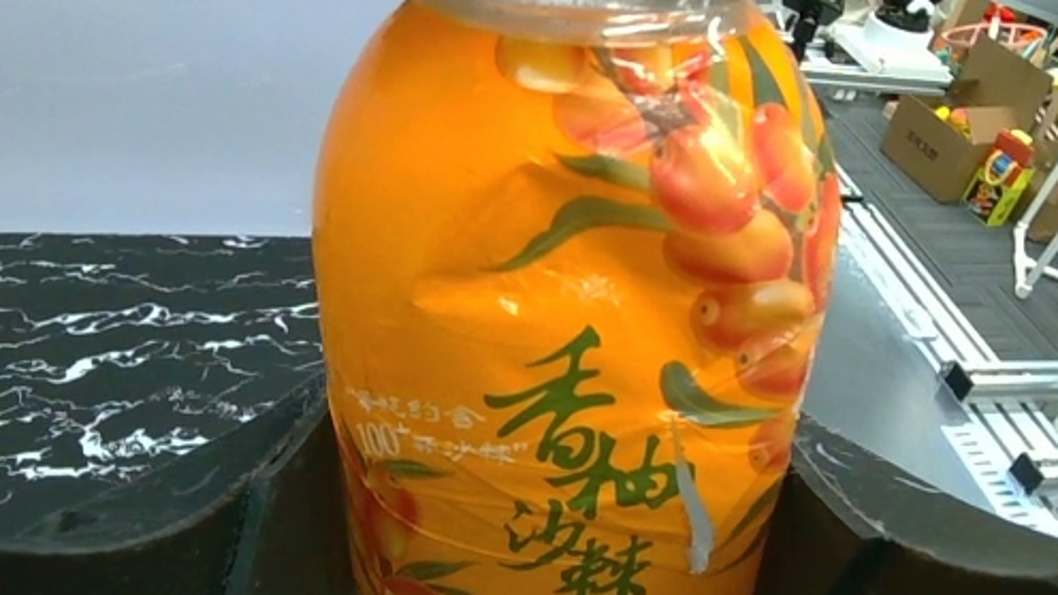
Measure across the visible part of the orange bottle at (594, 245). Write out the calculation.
Actual span ≈ 5.7 cm
Endpoints: (316, 245), (835, 245)
Span in pixels = 835 - 316 = 519 px
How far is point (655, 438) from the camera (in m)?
0.09
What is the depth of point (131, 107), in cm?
76.0
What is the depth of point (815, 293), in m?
0.09
